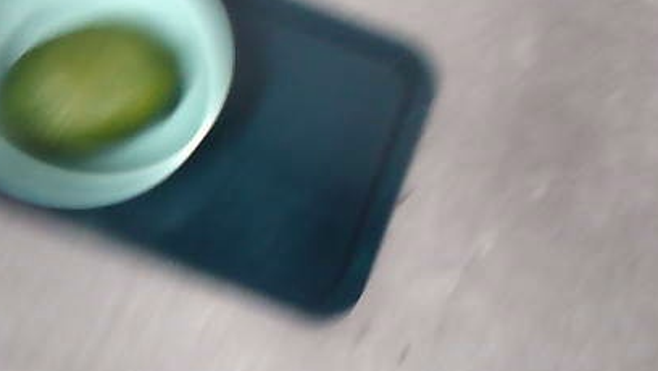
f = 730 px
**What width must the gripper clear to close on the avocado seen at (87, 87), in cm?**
5.3 cm

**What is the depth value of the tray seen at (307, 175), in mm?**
378 mm

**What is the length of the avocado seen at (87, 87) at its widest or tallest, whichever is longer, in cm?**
8.1 cm

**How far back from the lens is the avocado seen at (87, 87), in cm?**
31.8 cm

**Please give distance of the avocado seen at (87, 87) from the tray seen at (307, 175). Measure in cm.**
11.7 cm

